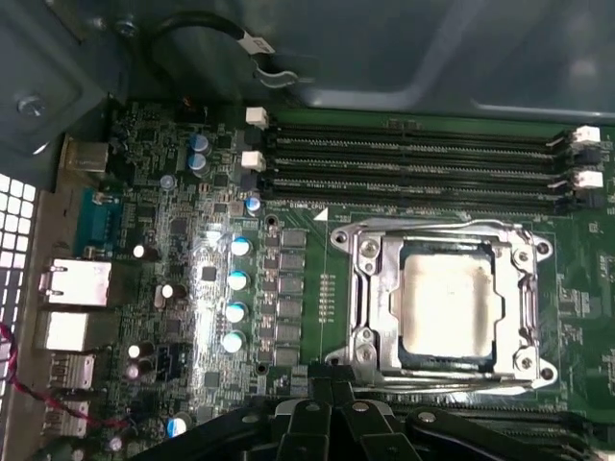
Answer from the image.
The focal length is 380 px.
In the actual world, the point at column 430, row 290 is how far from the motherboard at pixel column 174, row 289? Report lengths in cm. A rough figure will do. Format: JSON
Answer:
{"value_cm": 11}
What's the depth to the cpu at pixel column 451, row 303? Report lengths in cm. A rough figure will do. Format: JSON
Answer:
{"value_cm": 17}
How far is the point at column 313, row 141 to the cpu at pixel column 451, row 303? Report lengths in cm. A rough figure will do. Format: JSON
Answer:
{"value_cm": 10}
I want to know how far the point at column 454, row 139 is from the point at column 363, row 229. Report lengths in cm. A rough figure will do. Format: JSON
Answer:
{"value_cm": 6}
